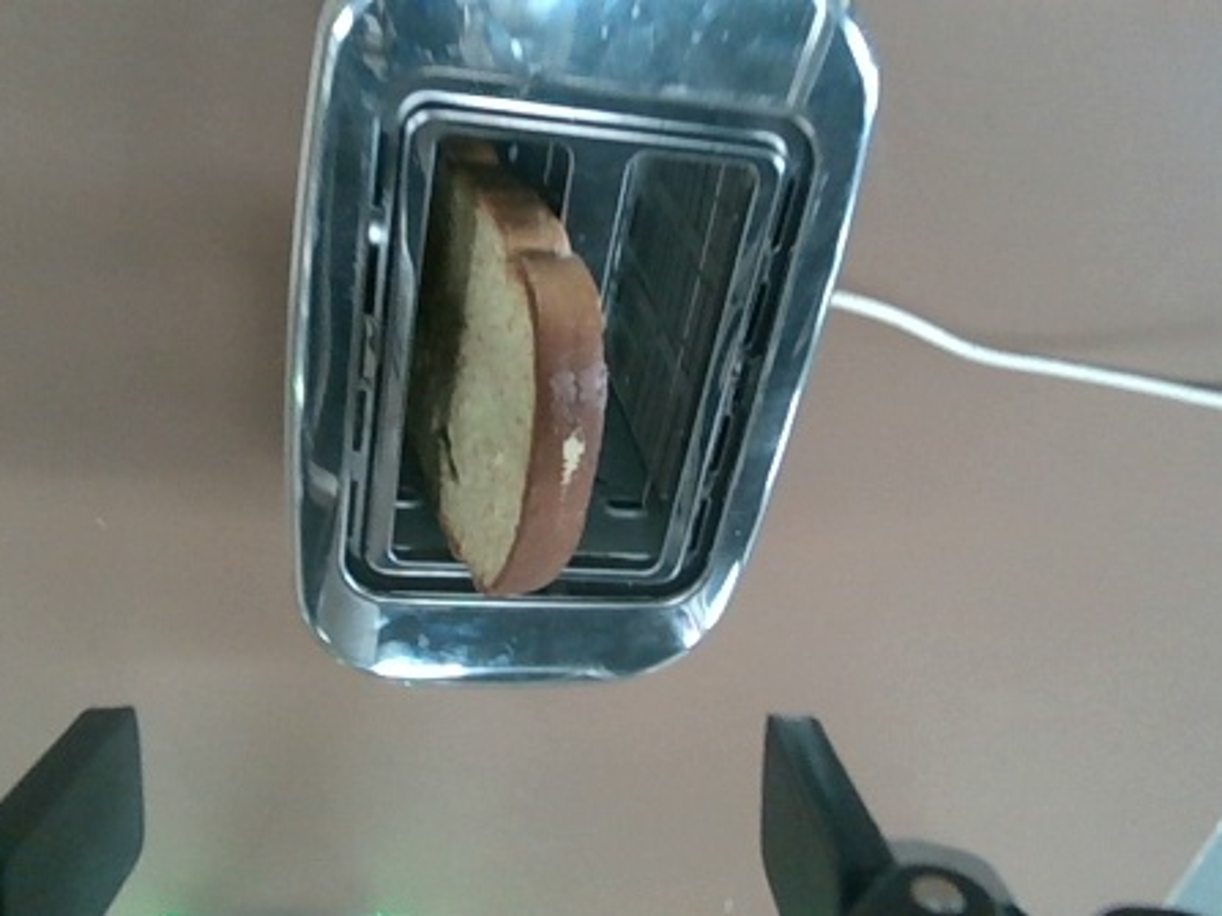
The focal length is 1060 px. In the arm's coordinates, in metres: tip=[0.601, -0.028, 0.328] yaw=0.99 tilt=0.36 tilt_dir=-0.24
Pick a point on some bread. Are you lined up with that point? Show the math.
Bread: pixel (507, 406)
Going straight down, the gripper lands at: (422, 322)
Gap right in the picture ≈ 0.020 m
Gap up in the picture ≈ -0.007 m
Picture right, in the arm's axes = (cos(yaw), sin(yaw)) = (cos(0.99), sin(0.99)) = (0.549, 0.836)
Picture up, in the arm's axes = (-sin(yaw), cos(yaw)) = (-0.836, 0.549)
Move = gap right · picture right + gap up · picture up = 0.020 · (0.549, 0.836) + (-0.007) · (-0.836, 0.549) = (0.017, 0.013) m
Target = tip + move = (0.601, -0.028) + (0.017, 0.013) = (0.618, -0.015) m
Length of the move = √(0.017² + 0.013²) = 0.021 m
Lined up (within 0.02 m)? 0.021 ≥ 0.02, so no
